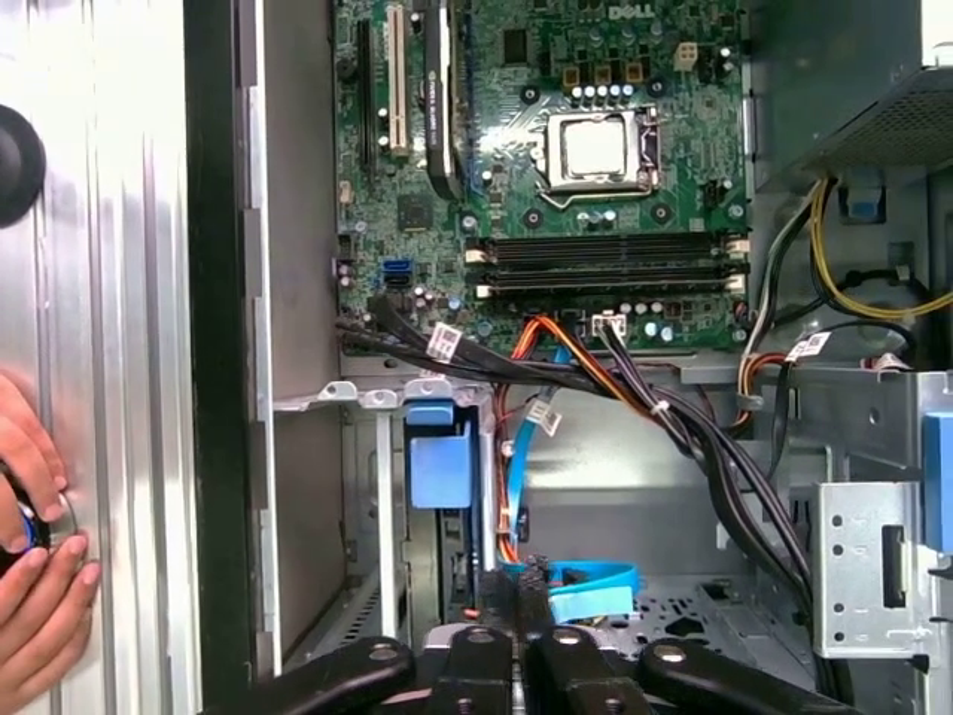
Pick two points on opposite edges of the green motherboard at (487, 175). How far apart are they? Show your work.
Real size ≈ 24.5 cm
Edge pixels: (337, 175), (745, 175)
Apparent size = 745 - 337 = 408 px
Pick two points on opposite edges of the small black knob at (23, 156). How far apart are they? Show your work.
Real size ≈ 6.7 cm
Edge pixels: (23, 116), (23, 216)
Apparent size = 216 - 116 = 100 px
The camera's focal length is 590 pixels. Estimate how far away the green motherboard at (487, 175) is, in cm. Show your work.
Distance = focal length × real size / apparent size = 590 × 24.5 / 408 = 35.4 cm
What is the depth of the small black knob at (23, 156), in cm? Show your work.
Distance = focal length × real size / apparent size = 590 × 6.7 / 100 = 39.5 cm
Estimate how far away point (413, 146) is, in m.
0.359
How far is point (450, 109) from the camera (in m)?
0.290
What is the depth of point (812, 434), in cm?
27.4
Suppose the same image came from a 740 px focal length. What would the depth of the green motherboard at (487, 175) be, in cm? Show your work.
Distance = focal length × real size / apparent size = 740 × 24.5 / 408 = 44.4 cm
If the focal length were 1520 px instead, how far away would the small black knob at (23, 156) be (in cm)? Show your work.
Distance = focal length × real size / apparent size = 1520 × 6.7 / 100 = 101.8 cm
